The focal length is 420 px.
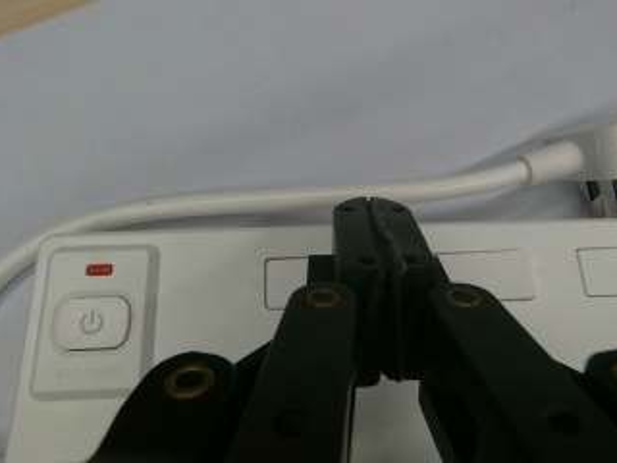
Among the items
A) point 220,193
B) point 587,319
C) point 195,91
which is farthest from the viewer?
point 195,91

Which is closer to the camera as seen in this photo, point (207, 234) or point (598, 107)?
point (207, 234)

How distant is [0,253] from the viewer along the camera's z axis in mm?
144

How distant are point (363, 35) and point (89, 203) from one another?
120mm

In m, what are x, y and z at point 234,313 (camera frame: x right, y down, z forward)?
(-0.019, 0.022, 0.111)

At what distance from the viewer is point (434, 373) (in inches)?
2.85

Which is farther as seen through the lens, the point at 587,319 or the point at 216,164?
the point at 216,164

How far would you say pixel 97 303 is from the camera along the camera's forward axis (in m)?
0.111

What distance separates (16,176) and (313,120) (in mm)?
106

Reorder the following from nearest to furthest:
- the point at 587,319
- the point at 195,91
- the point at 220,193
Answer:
the point at 587,319
the point at 220,193
the point at 195,91

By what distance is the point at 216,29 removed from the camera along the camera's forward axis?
16.8cm

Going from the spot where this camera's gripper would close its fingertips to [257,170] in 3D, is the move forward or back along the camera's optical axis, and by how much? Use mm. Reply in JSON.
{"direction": "forward", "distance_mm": 39}

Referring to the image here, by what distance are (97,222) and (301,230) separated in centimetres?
7.0

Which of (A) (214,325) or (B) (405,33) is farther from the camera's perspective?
(B) (405,33)

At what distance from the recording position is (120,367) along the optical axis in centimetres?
10.8

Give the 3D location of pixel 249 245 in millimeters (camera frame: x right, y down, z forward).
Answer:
(-16, 4, 116)

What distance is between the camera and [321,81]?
160 millimetres

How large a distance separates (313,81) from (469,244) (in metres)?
0.087

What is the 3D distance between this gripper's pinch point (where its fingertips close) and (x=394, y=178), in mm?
47

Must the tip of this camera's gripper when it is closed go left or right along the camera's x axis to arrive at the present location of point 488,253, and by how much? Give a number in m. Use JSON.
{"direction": "right", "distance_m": 0.032}

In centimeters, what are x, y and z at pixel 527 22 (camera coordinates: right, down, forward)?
(9.1, -8.7, 16.6)

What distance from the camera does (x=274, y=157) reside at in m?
0.152

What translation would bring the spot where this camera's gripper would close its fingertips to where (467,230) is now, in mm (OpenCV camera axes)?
(27, -7, 4)

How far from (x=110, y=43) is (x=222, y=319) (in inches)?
4.88

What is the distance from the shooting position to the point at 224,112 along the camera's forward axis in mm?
157

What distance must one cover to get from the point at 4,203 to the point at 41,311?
0.191 feet

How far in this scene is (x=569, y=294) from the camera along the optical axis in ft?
0.360
